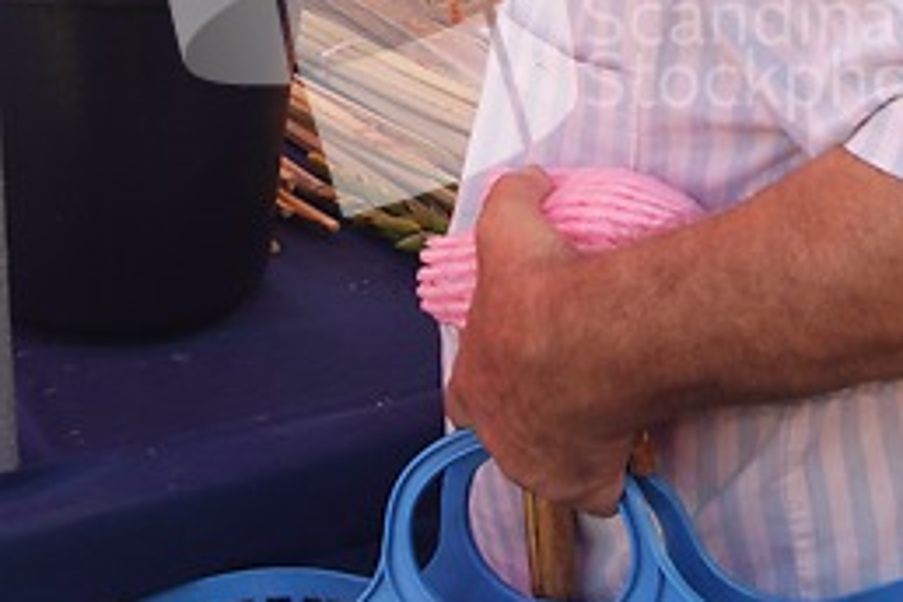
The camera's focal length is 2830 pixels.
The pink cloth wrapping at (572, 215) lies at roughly 1525 mm from the camera.
